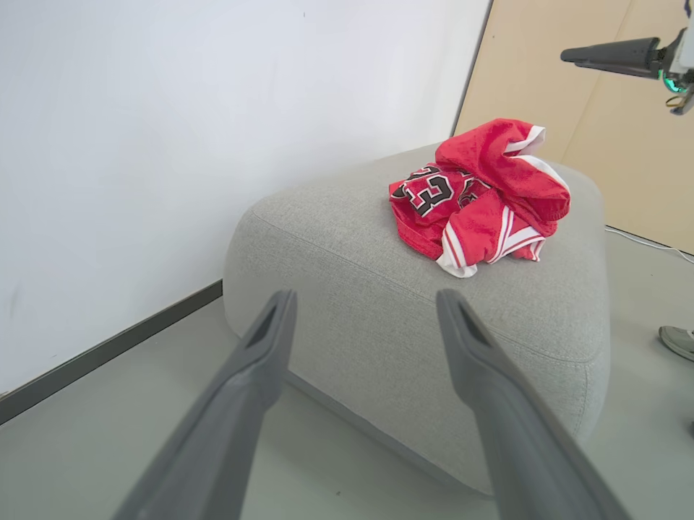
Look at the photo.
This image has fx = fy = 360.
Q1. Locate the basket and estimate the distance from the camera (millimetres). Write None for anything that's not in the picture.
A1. None

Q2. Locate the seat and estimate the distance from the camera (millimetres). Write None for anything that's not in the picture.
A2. (359, 289), 425 millimeters

